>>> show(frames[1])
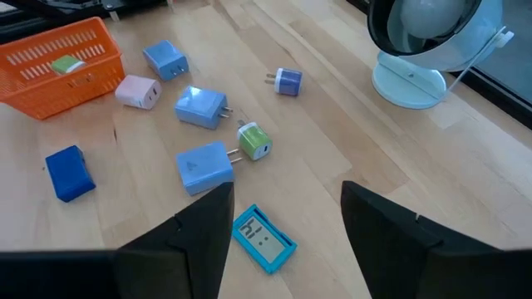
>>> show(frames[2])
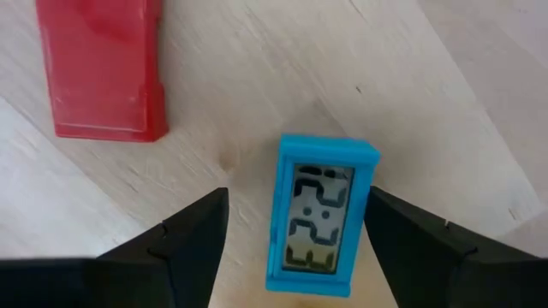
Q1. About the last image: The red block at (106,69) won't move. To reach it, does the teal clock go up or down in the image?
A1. up

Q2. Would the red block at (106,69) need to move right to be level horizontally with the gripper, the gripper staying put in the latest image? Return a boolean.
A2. true

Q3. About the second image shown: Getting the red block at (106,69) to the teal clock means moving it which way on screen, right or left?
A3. right

